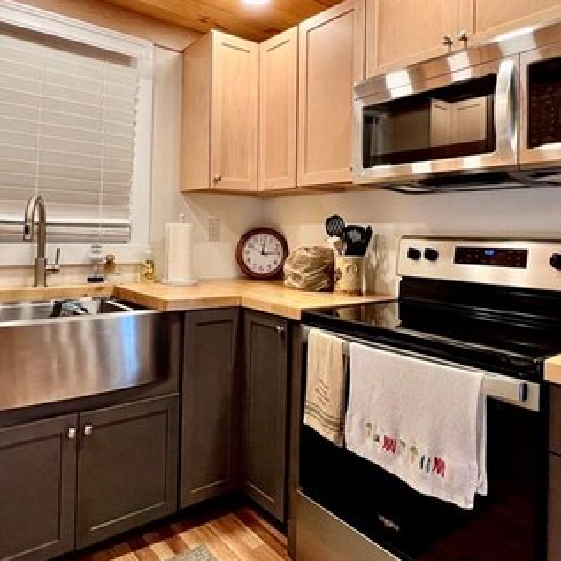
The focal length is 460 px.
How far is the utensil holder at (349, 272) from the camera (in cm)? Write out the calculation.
Edges: (349, 255), (349, 294)
Real size ≈ 18.0 cm
Apparent size = 294 - 255 = 39 px
Distance from the camera = focal length × real size / apparent size = 460 × 18.0 / 39 = 212.3 cm
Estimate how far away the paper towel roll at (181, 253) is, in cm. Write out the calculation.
Edges: (179, 221), (178, 285)
Real size ≈ 31.8 cm
Apparent size = √((179 - 178)² + (285 - 221)²) = 64 px
Distance from the camera = focal length × real size / apparent size = 460 × 31.8 / 64 = 228.6 cm
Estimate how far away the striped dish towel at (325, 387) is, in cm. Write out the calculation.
Edges: (327, 332), (323, 438)
Real size ≈ 34.6 cm
Apparent size = √((327 - 323)² + (438 - 332)²) = 106 px
Distance from the camera = focal length × real size / apparent size = 460 × 34.6 / 106 = 150.2 cm
